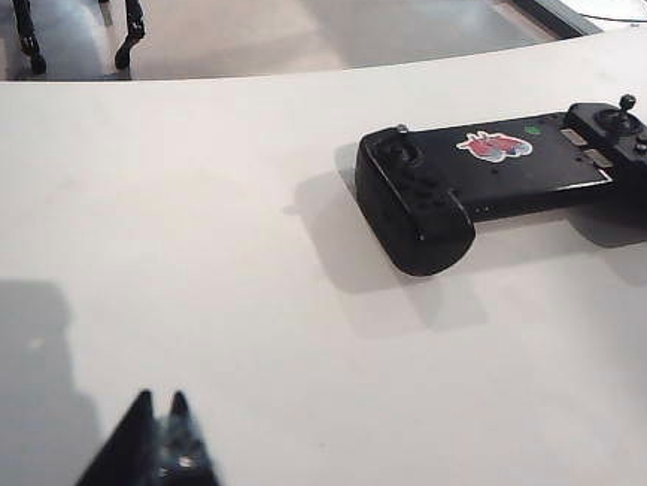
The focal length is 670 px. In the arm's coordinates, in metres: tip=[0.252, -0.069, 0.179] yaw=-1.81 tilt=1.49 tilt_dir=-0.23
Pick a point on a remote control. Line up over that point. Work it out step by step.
Remote control: pixel (525, 175)
Going straight down, the gripper lands: below the picture
Gap right in the picture: about 0.202 m
Gap up in the picture: about 0.309 m
Picture right, in the arm's axes = (cos(yaw), sin(yaw)) = (cos(-1.81), sin(-1.81)) = (-0.237, -0.972)
Picture up, in the arm's axes = (-sin(yaw), cos(yaw)) = (0.972, -0.237)
Move = gap right * picture right + gap up * picture up = 0.202 * (-0.237, -0.972) + 0.309 * (0.972, -0.237) = (0.252, -0.270) m
New position = tip + move = (0.252, -0.069) + (0.252, -0.270) = (0.504, -0.339) m
Length of the move = sqrt(0.252^2 + (-0.270)^2) = 0.369 m
Already lined up (within 0.02 m)? 0.369 >= 0.02, so no
